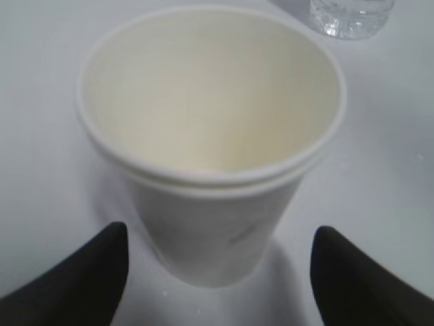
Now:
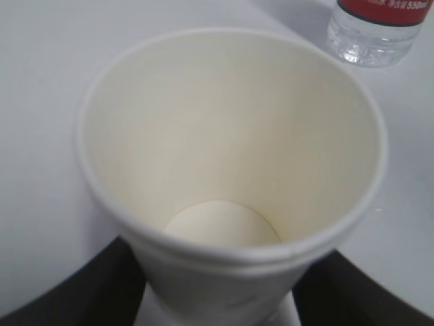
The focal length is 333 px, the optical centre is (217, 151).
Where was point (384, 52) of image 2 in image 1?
[362, 25]
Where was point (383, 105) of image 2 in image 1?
[360, 74]
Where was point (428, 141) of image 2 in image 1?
[399, 104]
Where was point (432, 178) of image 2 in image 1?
[399, 135]
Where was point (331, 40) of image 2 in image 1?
[313, 15]
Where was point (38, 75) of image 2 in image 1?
[41, 54]
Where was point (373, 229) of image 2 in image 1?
[343, 179]
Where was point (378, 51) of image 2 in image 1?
[357, 24]
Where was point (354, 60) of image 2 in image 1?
[335, 34]
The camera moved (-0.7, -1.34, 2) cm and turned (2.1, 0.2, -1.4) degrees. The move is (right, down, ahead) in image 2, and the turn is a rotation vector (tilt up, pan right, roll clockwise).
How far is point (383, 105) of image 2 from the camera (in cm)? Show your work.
Same point in image 1: (360, 74)
Lens distortion: small
Corrected for the turn = (360, 74) rotated by (-2.1, -0.2, 1.4) degrees = (359, 90)
Parallax in x = 359 - 383 = -24 px
Pixels from centre = 359 - 217 = 142 px
Depth = (focal length · move right - pixels from centre · move ahead) / parallax = (333 · (-0.7) - 142 · 2) / (-24) = (-233.1 - 284) / (-24) = -517.1 / (-24) = 21.5 cm
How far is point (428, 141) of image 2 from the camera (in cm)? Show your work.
Same point in image 1: (399, 104)
Lens distortion: small
Corrected for the turn = (399, 104) rotated by (-2.1, -0.2, 1.4) degrees = (398, 121)
Parallax in x = 398 - 428 = -30 px
Pixels from centre = 398 - 217 = 181 px
Depth = (focal length · move right - pixels from centre · move ahead) / parallax = (333 · (-0.7) - 181 · 2) / (-30) = (-233.1 - 362) / (-30) = -595.1 / (-30) = 19.8 cm
